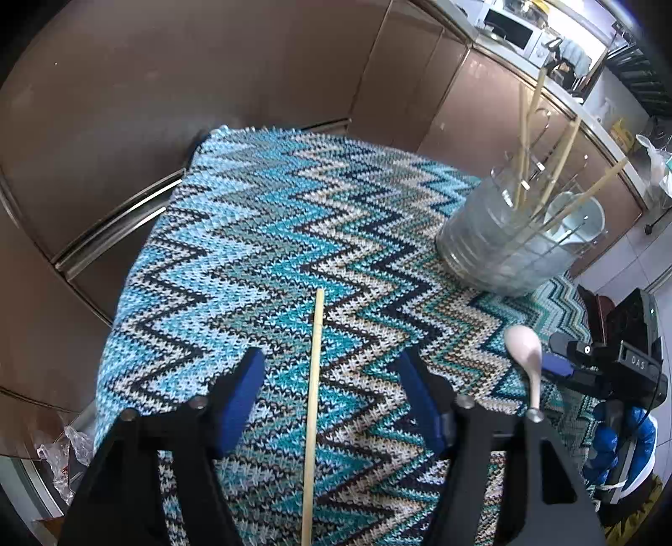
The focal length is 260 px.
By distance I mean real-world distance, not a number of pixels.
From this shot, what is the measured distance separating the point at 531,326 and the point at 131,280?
389mm

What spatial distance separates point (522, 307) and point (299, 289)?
0.245 meters

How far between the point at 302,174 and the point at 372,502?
28.9 cm

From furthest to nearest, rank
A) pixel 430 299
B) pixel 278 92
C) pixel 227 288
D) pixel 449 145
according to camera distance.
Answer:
1. pixel 449 145
2. pixel 278 92
3. pixel 430 299
4. pixel 227 288

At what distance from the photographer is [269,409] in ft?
0.453

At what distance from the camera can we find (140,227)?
25.7cm

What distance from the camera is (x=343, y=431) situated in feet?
0.460

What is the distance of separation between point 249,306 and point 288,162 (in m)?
0.171

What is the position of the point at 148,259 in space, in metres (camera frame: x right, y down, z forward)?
(-0.144, -0.019, 0.164)

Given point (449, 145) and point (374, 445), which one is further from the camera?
point (449, 145)

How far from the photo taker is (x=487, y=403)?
0.168 meters

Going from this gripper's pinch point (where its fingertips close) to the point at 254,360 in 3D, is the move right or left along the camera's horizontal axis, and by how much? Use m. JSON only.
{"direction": "left", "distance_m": 0.032}

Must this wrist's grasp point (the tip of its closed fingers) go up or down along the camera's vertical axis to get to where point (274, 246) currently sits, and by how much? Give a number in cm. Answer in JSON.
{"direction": "up", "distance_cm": 6.3}

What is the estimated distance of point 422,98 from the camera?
0.625m

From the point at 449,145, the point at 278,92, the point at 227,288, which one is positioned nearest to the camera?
the point at 227,288

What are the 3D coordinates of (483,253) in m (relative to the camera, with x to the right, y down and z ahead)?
(0.127, -0.025, 0.191)

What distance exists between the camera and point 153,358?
132mm

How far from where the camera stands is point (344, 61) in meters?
0.316

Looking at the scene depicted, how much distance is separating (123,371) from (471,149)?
113.3 cm

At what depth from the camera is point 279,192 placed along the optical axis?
0.229 m

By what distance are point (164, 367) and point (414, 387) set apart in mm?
144

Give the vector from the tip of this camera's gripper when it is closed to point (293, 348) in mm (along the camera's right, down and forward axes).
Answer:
(-25, 7, 30)

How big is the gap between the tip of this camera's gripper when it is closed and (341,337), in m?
0.042

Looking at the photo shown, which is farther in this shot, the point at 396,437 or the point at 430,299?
the point at 430,299

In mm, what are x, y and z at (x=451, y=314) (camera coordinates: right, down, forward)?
(102, 27, 204)

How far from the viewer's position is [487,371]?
18.4cm

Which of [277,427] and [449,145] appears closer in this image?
[277,427]
